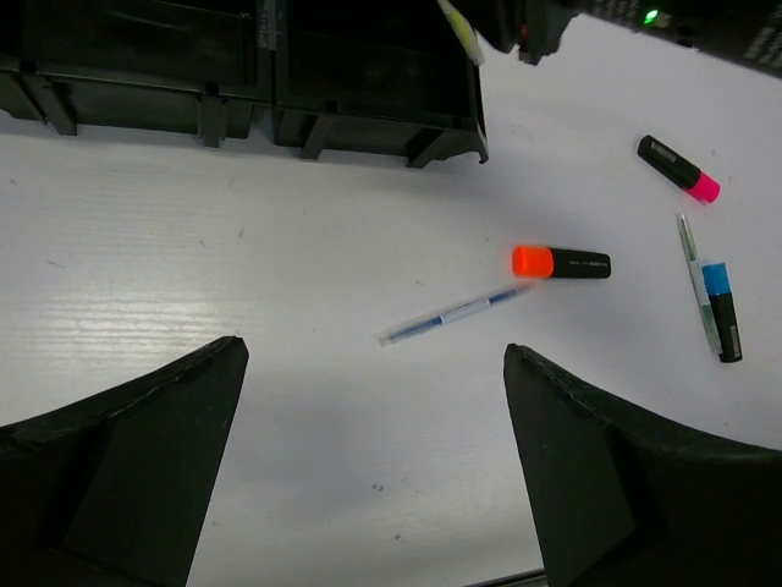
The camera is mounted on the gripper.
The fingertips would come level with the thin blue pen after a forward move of 17 cm.
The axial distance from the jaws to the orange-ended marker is 21 cm.
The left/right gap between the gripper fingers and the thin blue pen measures 7 cm to the right.
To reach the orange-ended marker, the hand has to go right.
